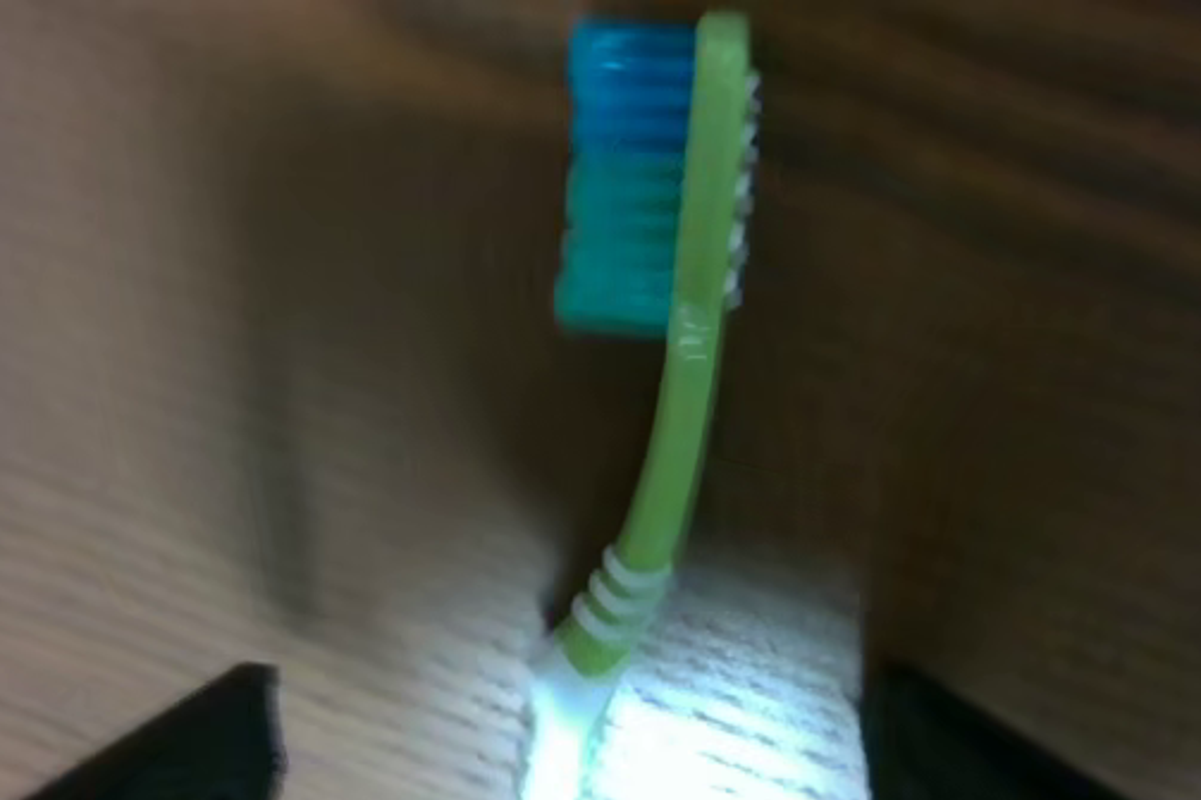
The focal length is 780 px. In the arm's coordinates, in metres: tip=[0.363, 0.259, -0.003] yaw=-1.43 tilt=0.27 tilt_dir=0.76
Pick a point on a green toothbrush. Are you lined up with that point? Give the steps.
Green toothbrush: at (662, 80)
Going straight down, the gripper lands at: (551, 704)
Error right in the picture ≈ 0.011 m
Error up in the picture ≈ 0.071 m
Picture right, in the arm's axes = (cos(yaw), sin(yaw)) = (cos(-1.43), sin(-1.43)) = (0.140, -0.990)
Picture up, in the arm's axes = (-sin(yaw), cos(yaw)) = (0.990, 0.140)
Move = error right · picture right + error up · picture up = 0.011 · (0.140, -0.990) + 0.071 · (0.990, 0.140) = (0.072, -0.001) m
New position = tip + move = (0.363, 0.259) + (0.072, -0.001) = (0.435, 0.258) m
Length of the move = √(0.072² + (-0.001)²) = 0.072 m
Lined up (within 0.02 m)? 0.072 ≥ 0.02, so no
